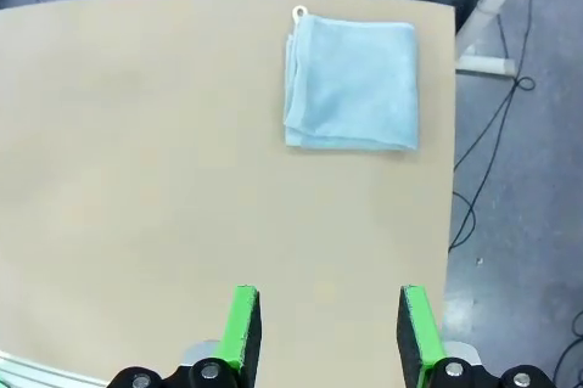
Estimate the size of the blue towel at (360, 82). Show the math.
True span ≈ 17.1 cm
Endpoints: (286, 80), (415, 85)
Apparent span = sqrt((415 - 286)^2 + (85 - 80)^2) = 129 px
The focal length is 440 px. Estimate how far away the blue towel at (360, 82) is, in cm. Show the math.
Depth = focal length * true span / apparent span = 440 * 17.1 / 129 = 58.3 cm
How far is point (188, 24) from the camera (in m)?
0.598
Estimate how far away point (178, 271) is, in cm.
58.0
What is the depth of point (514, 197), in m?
1.461
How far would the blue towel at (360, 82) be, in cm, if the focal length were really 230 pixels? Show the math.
Depth = focal length * true span / apparent span = 230 * 17.1 / 129 = 30.5 cm
